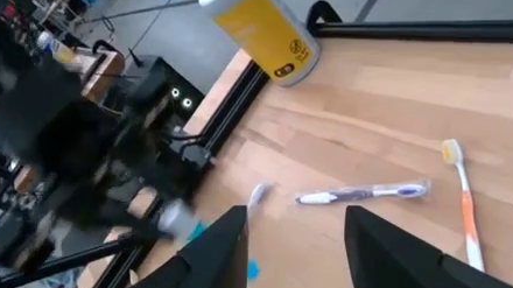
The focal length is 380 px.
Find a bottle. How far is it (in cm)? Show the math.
Position in the image: (241, 4)
Opposite edges: (239, 44), (281, 2)
Span in pixels = sqrt((281 - 239)^2 + (44 - 2)^2) = 59 px
True span: about 9.5 cm
Distance from the camera = focal length * true span / span in pixels = 380 * 9.5 / 59 = 61.2 cm
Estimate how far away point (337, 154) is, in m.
0.536
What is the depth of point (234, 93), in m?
0.779
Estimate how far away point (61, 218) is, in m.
0.287
